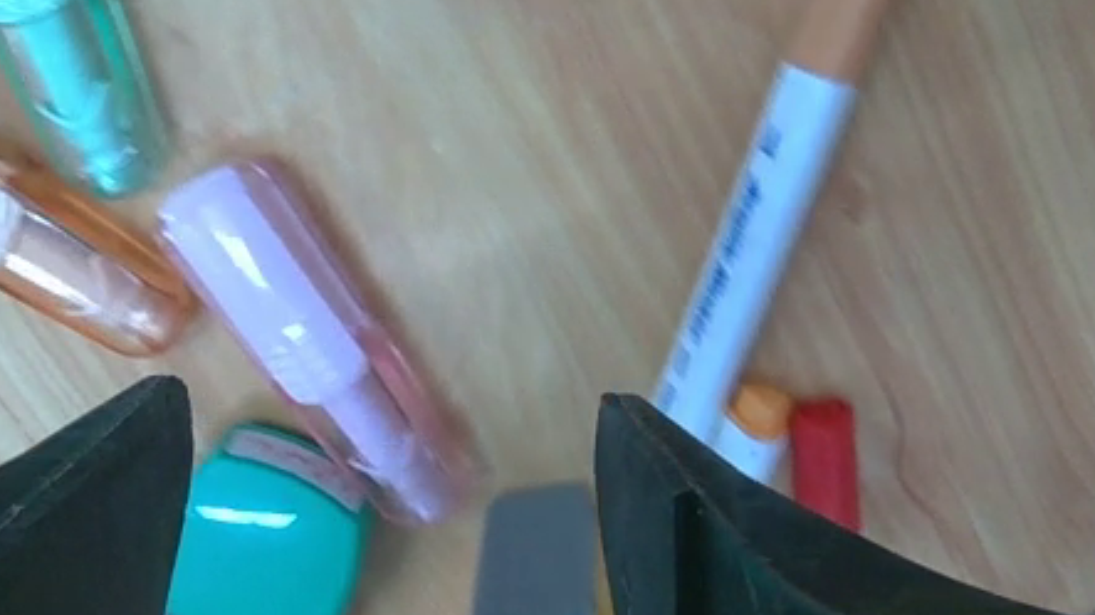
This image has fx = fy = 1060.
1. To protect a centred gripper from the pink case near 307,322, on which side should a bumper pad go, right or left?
left
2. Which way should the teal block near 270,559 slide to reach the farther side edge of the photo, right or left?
right
